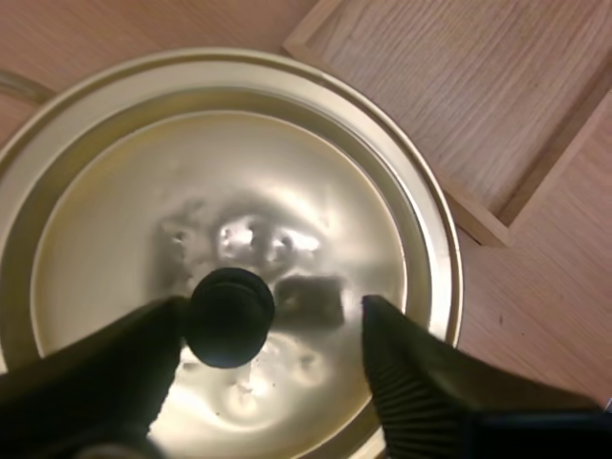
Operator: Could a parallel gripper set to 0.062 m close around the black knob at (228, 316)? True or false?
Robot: True
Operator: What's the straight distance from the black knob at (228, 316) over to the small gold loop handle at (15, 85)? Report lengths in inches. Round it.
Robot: 6
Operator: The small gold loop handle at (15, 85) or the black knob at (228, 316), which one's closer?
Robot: black knob
